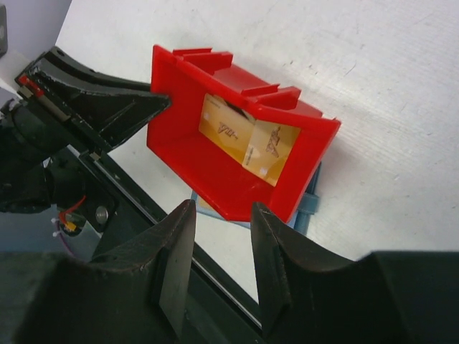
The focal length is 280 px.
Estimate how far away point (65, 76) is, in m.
0.255
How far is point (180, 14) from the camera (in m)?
0.420
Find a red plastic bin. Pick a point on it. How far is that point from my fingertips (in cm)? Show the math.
Where the fingertips would meet: pixel (222, 206), depth ≈ 14.9 cm
Red plastic bin: pixel (277, 104), depth ≈ 22.6 cm
Forward = object depth − fingertip depth = 22.6 − 14.9 = 7.7 cm
Right of the fingertips ≈ 4.3 cm
Down from the fingertips ≈ -7.2 cm
Distance = √(forward² + right² + down²) = √(7.7² + 4.3² + (-7.2)²) = 11.4 cm
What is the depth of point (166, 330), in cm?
7.9
